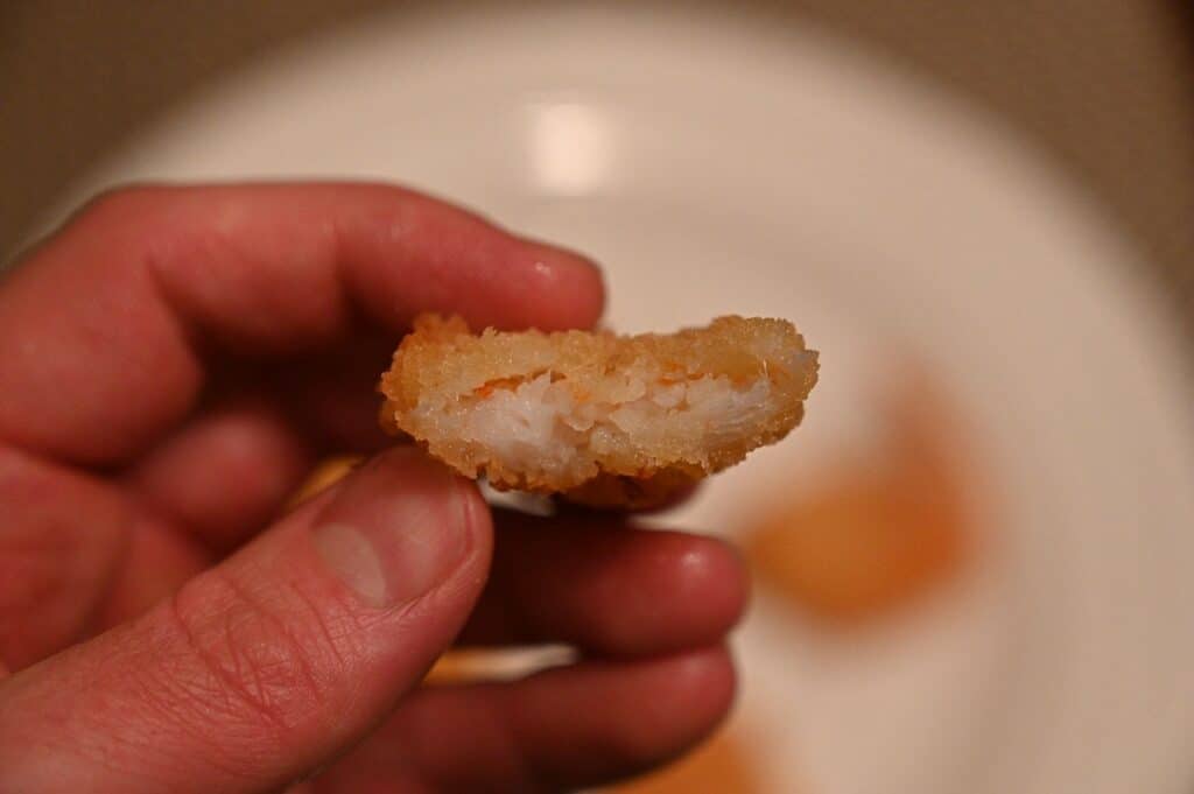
Along the viewing direction, how far away is the breaded shrimp seen at (596, 405) in meters? The camera sees the breaded shrimp seen at (596, 405) at a depth of 0.145 m.
